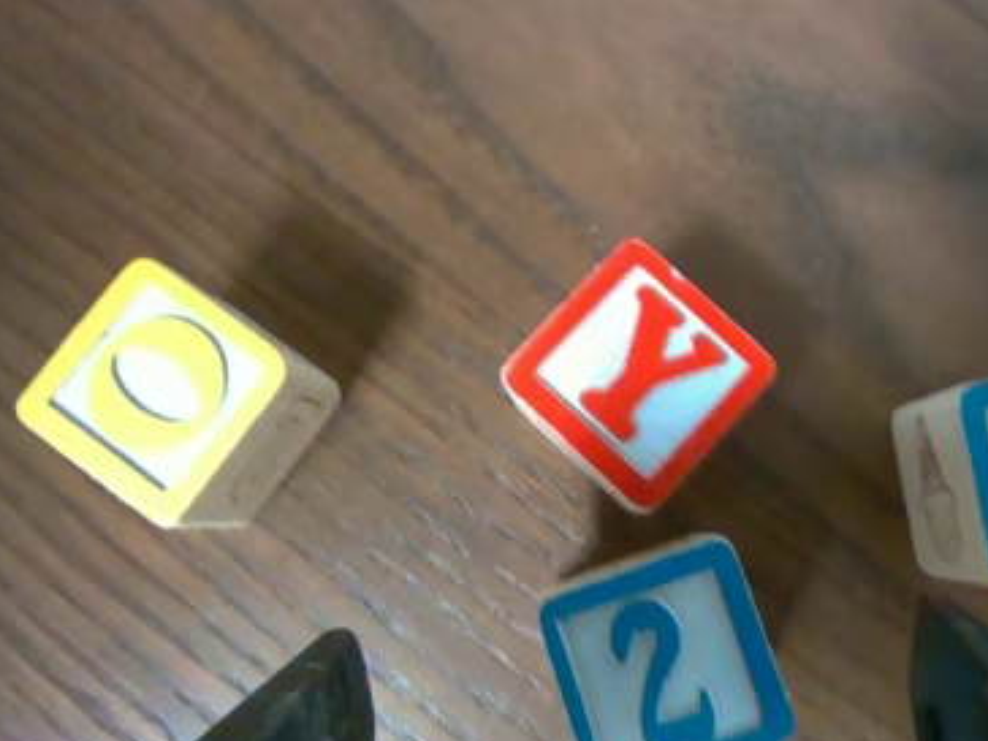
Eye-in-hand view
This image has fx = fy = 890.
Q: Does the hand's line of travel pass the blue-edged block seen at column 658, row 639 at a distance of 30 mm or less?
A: yes
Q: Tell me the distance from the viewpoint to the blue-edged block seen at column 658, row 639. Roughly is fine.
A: It's about 121 mm away.
